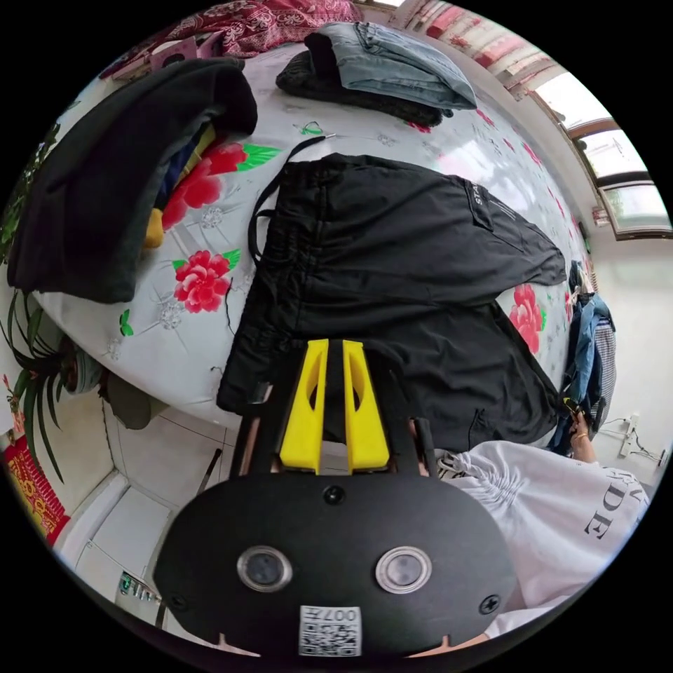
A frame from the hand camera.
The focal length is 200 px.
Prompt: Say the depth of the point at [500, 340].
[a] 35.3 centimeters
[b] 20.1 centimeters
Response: [a] 35.3 centimeters

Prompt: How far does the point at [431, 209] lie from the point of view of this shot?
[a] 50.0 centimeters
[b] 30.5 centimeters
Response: [b] 30.5 centimeters

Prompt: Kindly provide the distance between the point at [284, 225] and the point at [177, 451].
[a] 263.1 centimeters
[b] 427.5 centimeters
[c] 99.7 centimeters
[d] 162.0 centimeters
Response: [d] 162.0 centimeters

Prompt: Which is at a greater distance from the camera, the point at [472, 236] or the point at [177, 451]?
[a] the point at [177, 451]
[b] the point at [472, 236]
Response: [a] the point at [177, 451]

